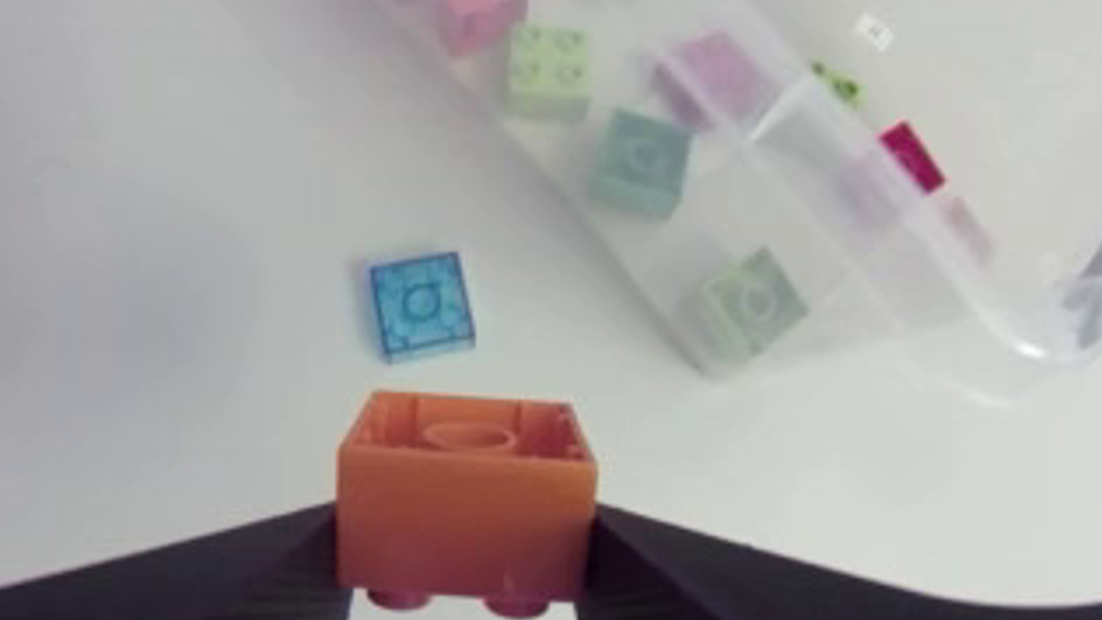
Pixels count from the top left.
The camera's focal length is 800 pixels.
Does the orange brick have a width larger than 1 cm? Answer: yes
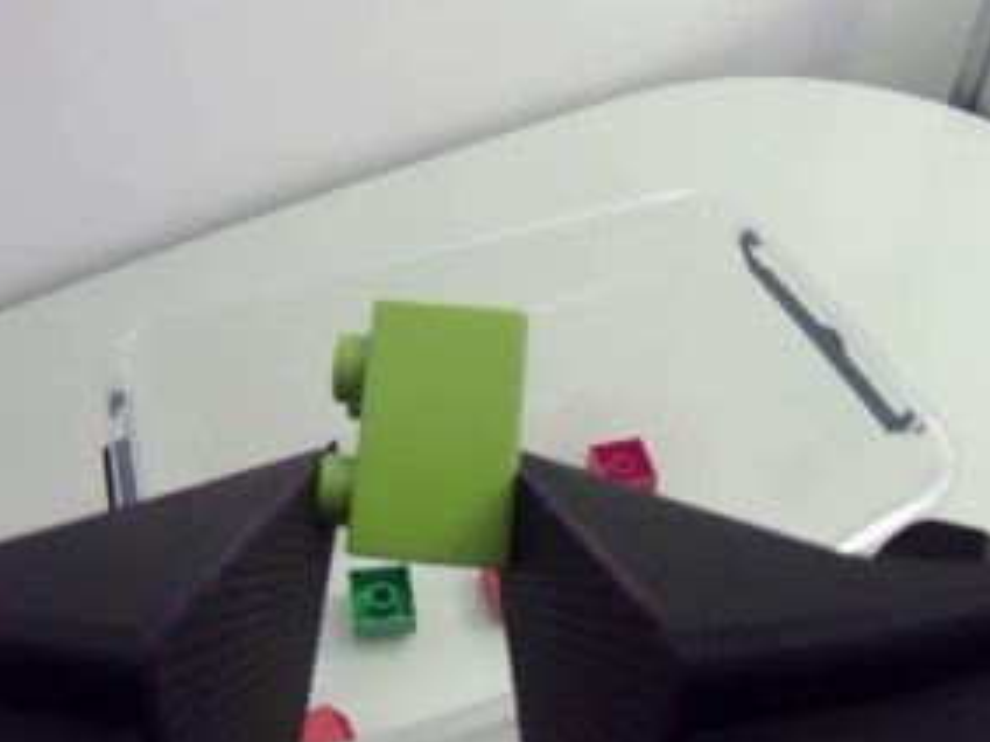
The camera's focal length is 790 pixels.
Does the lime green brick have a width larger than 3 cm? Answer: no
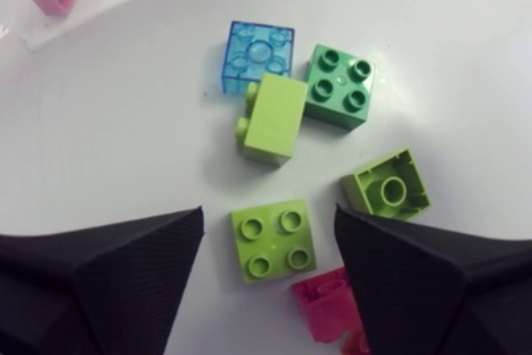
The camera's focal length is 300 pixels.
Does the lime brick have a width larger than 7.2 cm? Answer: no
